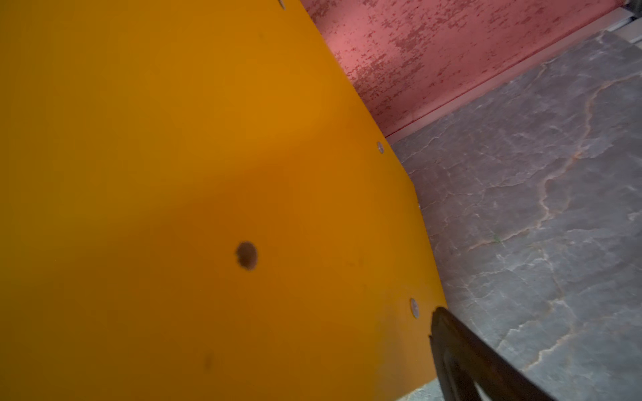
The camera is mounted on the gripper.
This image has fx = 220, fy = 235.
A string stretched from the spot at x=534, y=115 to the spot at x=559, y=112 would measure 2.1 cm.
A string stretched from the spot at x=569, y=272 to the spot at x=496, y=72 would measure 25.8 cm.
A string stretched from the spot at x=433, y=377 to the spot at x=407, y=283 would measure 5.0 cm.
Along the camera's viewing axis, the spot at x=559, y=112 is 25.6 cm out.
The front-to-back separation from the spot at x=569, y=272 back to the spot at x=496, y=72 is 11.6 cm.
